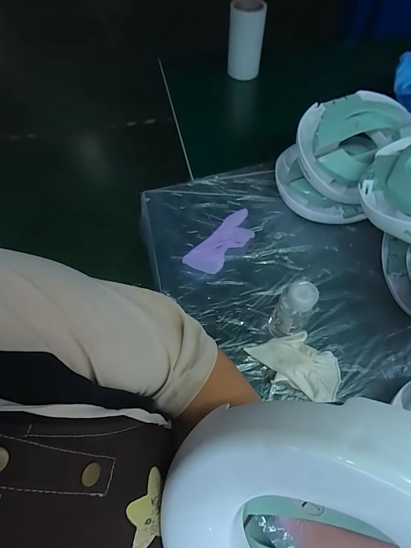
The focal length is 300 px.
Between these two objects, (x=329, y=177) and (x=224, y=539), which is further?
(x=329, y=177)

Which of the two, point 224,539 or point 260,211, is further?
point 260,211

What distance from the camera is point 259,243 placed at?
676 millimetres

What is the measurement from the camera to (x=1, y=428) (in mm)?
167

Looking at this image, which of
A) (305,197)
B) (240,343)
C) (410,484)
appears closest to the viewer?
(410,484)

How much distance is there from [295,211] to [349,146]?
0.193 m

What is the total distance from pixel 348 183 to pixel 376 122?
0.140 m

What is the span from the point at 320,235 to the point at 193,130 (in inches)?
33.81

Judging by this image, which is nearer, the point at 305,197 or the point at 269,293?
the point at 269,293

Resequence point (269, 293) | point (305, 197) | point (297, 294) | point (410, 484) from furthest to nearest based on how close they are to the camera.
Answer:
point (305, 197), point (269, 293), point (297, 294), point (410, 484)

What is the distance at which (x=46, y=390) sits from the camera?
18.7 centimetres

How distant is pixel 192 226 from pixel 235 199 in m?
0.128

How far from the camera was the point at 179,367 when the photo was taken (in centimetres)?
31.2

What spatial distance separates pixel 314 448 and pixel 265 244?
1.753 ft

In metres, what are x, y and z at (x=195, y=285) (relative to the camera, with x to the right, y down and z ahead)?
(-0.020, 0.028, 0.626)

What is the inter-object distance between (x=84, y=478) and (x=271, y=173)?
752 mm

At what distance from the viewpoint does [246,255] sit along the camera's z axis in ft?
2.176

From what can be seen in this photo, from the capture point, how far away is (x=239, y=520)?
224mm

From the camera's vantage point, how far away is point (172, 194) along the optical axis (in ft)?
2.492

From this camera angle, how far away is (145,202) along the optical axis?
0.752 metres

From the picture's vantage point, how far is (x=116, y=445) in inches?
8.78

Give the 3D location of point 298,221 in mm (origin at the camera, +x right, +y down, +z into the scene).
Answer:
(216, -116, 702)

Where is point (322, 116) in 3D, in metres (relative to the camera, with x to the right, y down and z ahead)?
(0.242, -0.318, 0.653)
